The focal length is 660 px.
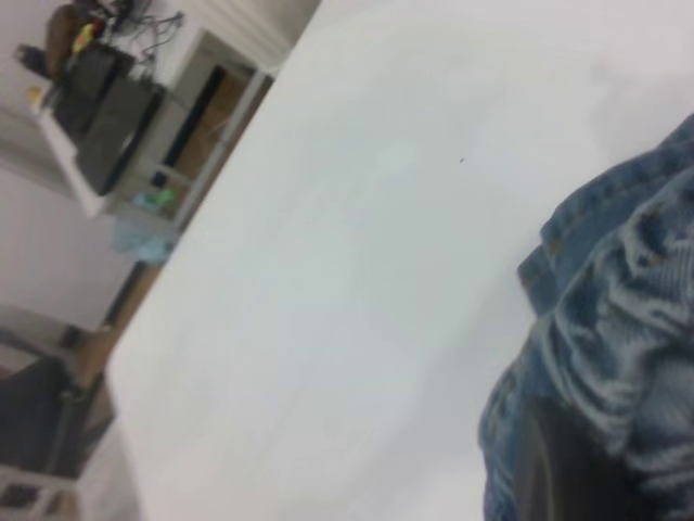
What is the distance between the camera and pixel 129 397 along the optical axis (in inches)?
29.51

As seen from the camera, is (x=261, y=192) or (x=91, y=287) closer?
(x=261, y=192)

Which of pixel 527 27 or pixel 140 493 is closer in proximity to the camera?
pixel 527 27

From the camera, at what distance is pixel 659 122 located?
37.4cm

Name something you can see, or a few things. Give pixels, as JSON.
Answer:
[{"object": "puckered waistband", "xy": [629, 315]}]

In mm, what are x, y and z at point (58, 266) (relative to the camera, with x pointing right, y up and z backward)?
(-1189, -1, -2795)

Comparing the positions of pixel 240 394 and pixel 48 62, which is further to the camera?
pixel 48 62

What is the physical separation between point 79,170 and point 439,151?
53.32 inches

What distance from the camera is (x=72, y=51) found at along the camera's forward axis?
82.63 inches

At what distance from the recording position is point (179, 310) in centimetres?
73.7

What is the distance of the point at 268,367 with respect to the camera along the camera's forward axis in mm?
569

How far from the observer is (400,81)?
575 mm

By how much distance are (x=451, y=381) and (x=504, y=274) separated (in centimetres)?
7.6

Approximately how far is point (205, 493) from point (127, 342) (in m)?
0.299

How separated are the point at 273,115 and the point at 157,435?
0.362 metres

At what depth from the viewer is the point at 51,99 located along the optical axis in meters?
2.128

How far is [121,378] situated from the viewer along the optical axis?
0.784m

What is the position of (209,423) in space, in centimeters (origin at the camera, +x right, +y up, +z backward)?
(-12.0, -14.4, -60.5)
